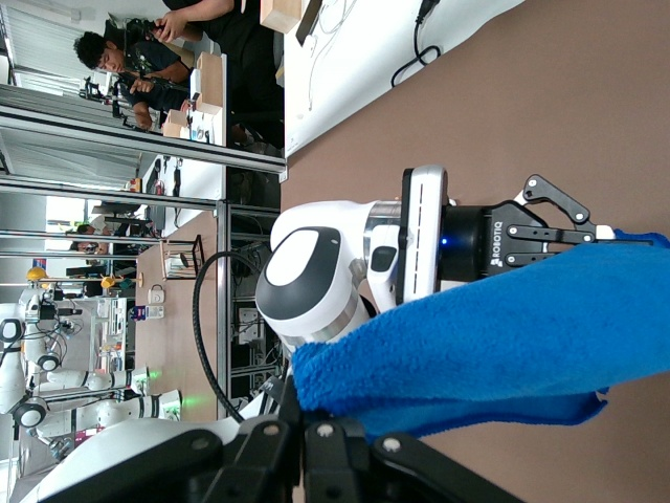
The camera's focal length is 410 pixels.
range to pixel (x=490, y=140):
652 mm.
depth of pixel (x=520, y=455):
582 mm.
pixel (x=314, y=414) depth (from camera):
132 mm.
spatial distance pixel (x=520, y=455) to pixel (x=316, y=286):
457 mm.
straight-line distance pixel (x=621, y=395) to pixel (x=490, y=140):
402 mm.
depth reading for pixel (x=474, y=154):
676 mm.
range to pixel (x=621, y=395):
482 mm.
